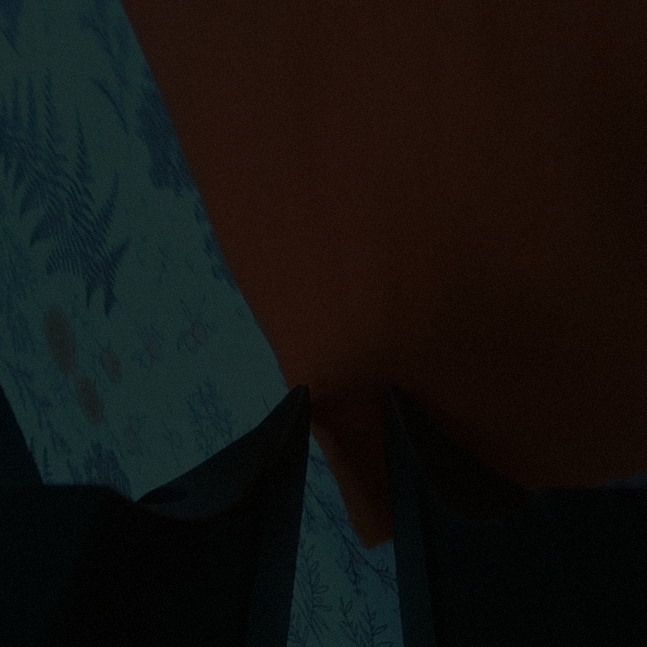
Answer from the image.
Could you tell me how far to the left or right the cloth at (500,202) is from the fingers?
0.035 m to the right
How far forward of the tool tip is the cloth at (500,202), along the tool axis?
~0.017 m
